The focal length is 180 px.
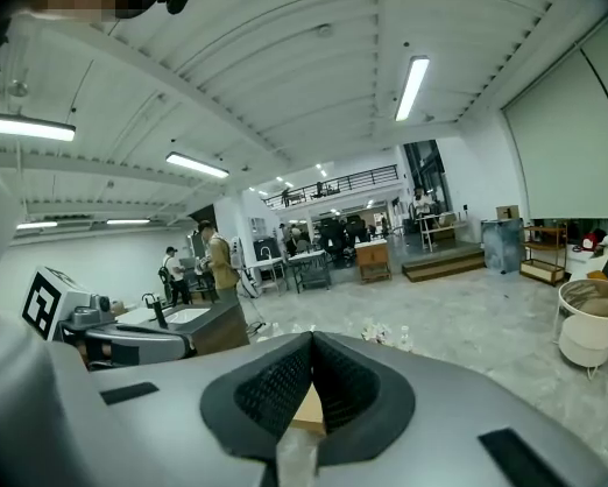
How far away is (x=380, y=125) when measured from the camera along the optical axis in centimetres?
268.4

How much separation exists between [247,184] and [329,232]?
7.603ft

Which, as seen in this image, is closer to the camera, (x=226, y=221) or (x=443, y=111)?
(x=443, y=111)

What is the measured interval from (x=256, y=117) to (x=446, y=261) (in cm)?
384.8

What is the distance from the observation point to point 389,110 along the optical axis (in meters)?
2.242

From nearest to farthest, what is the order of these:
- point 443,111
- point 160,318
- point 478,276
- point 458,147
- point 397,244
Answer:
point 160,318, point 478,276, point 443,111, point 458,147, point 397,244

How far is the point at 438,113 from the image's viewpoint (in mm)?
2268

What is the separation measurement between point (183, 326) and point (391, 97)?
3489 millimetres

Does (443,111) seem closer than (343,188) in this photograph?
Yes

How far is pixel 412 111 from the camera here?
226.4 centimetres

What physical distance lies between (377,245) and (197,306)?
2.852 metres

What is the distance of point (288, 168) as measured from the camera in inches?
149.47

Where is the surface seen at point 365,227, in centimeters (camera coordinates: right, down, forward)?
(137.8, -36.1, 382.2)

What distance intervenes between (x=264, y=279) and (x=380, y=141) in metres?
4.076

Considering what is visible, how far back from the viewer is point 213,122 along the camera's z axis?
6.551 ft

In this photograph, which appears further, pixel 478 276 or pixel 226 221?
pixel 226 221

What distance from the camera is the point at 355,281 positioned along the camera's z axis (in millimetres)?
3450

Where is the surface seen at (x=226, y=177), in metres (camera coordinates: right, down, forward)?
(-1.808, -1.527, 3.818)

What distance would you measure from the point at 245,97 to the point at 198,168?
1.332 m

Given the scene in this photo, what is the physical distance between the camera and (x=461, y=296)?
5.413 ft

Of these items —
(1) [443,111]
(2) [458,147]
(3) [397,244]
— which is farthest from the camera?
(3) [397,244]

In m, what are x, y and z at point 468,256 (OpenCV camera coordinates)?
(2.925, 0.227, 2.391)

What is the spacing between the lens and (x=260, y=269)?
420.5cm
